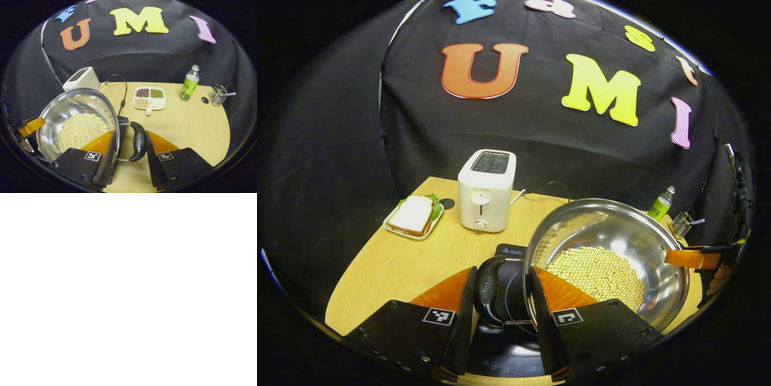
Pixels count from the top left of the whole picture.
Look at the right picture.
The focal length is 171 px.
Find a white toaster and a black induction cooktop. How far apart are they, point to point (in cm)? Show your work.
White toaster: at (485, 190), depth ≈ 33.4 cm
Black induction cooktop: at (510, 250), depth ≈ 31.4 cm
Difference in the image plane ≈ 14.0 cm
Depth difference = 33.4 - 31.4 = 2.0 cm
Total distance = √(difference in the image plane² + depth difference²) = √(14.0² + 2.0²) = 14.1 cm
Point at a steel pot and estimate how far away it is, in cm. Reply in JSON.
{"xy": [612, 228], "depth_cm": 22.7}
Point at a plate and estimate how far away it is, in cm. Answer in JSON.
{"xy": [432, 227], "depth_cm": 37.1}
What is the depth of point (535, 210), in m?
0.515
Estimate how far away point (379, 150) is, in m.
0.481
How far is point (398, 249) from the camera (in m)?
0.305
